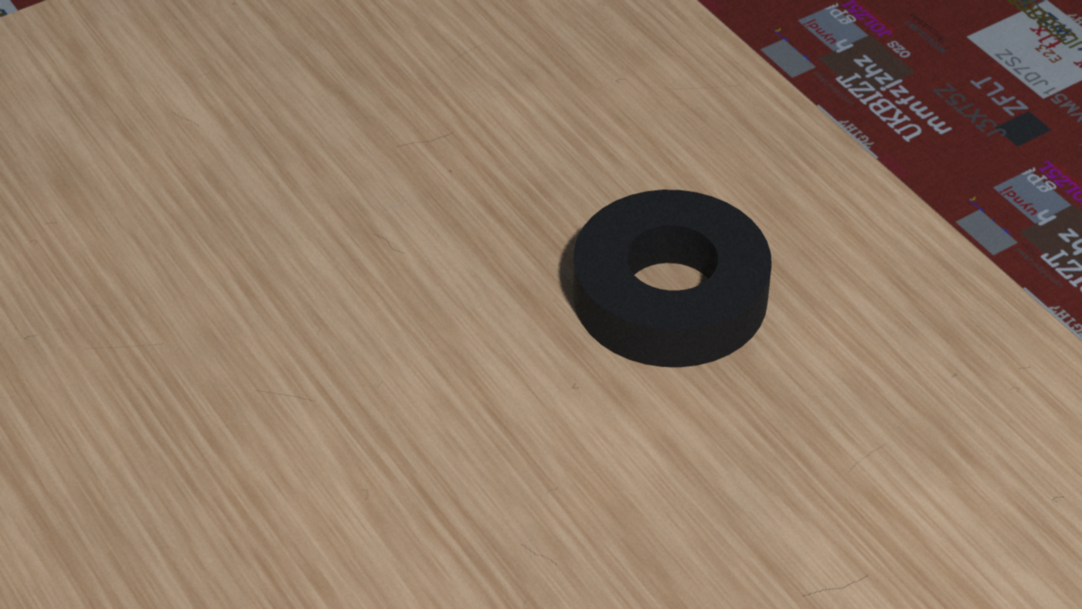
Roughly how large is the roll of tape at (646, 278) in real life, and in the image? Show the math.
Real size ~ 6.8 cm
Opposite edges: (573, 278), (770, 278)
Size in pixels = 770 - 573 = 197 px
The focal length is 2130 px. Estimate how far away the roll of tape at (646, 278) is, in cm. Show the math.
Depth = focal length * real size / size in pixels = 2130 * 6.8 / 197 = 73.5 cm
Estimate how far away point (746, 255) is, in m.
0.74
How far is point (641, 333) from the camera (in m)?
0.72
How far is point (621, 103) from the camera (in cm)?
83.0
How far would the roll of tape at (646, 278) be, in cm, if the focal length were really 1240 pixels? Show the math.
Depth = focal length * real size / size in pixels = 1240 * 6.8 / 197 = 42.8 cm
